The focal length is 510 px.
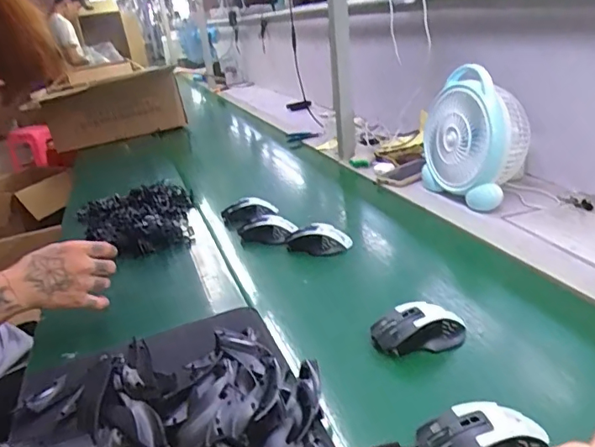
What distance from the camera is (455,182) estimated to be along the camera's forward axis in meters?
1.039

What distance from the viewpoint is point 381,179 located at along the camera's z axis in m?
1.219

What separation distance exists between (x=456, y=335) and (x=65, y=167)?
8.381ft

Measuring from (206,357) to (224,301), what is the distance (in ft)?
0.517

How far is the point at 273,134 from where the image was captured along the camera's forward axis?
2.558 metres

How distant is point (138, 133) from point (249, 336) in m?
1.601

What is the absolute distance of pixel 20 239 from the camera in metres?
1.378

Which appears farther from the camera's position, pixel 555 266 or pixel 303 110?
pixel 303 110

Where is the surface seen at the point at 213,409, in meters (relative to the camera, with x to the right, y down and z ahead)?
(-0.079, 0.175, 0.482)

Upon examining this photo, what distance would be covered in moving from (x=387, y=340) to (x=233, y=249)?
0.450 meters

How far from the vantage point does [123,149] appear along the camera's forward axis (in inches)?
84.88

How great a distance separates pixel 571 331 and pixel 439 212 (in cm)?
33.6

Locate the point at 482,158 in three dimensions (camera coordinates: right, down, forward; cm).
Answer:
(35.1, -12.3, 97.1)

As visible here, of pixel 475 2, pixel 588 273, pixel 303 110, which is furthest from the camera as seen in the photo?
pixel 303 110

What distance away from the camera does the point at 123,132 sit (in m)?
2.046

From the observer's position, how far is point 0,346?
83.2 centimetres

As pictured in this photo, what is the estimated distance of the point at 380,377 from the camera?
3.328ft

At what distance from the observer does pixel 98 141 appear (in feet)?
6.937

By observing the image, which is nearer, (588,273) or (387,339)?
(387,339)

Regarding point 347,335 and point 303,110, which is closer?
point 347,335

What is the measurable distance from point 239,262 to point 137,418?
0.467m

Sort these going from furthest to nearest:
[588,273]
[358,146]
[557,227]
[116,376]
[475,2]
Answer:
[358,146] > [475,2] > [557,227] > [588,273] > [116,376]

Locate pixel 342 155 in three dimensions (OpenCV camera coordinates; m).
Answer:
(0.128, -0.193, 1.461)
